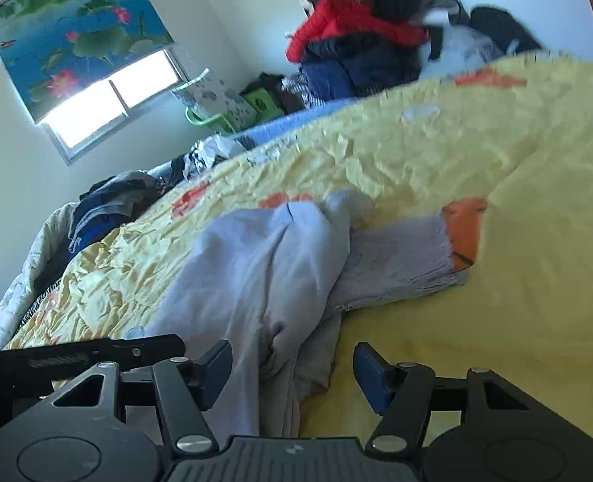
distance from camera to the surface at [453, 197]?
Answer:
Looks like 23.8 cm.
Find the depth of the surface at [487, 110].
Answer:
About 34.2 cm from the camera.
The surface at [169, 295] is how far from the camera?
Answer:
Around 25.9 cm.
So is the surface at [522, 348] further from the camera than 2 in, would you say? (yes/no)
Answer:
yes
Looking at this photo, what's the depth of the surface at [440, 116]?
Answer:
Close to 38.8 cm.
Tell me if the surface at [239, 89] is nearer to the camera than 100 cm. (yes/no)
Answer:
no
